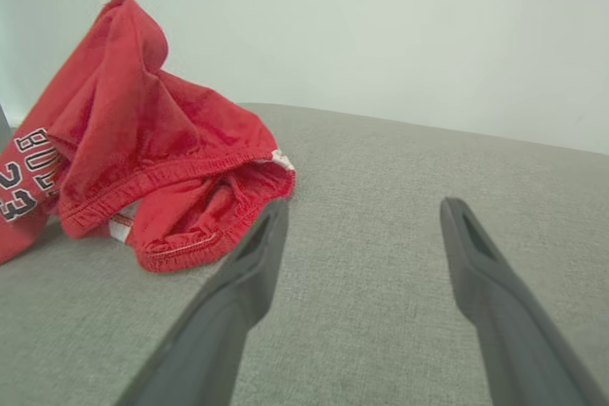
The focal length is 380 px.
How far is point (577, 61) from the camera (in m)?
0.59
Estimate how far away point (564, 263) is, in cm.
27.5
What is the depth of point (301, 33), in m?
0.64
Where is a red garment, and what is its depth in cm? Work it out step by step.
Pixel: (139, 158)
Endpoints: (34, 106), (201, 263)
Span in pixels = sqrt((201 - 34)**2 + (263 - 106)**2) = 229 px
Physical span ~ 14.5 cm
Distance from the camera = focal length * physical span / span in pixels = 380 * 14.5 / 229 = 24.1 cm
